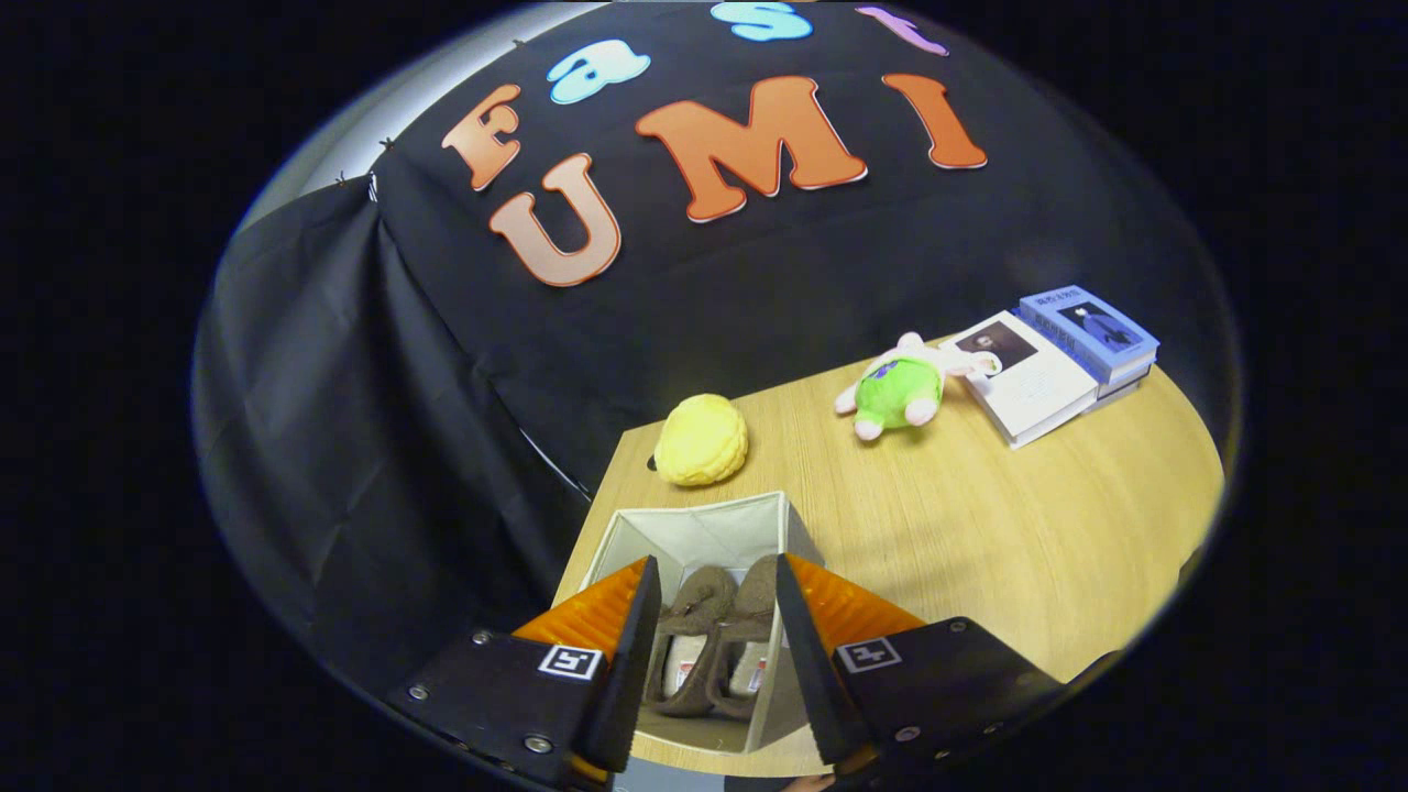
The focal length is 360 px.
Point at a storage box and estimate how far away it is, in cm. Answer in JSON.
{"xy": [721, 535], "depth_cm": 33.6}
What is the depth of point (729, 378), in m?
0.778
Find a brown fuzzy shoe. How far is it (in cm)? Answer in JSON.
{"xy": [706, 592], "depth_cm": 34.3}
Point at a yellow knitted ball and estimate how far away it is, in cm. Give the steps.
Location: (701, 449)
Edge pixels: (658, 440), (747, 440)
Span in pixels = 747 - 658 = 89 px
Real span: about 13.9 cm
Distance from the camera = focal length * real span / span in pixels = 360 * 13.9 / 89 = 56.2 cm
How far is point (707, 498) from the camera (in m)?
0.576
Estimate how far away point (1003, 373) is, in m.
0.413
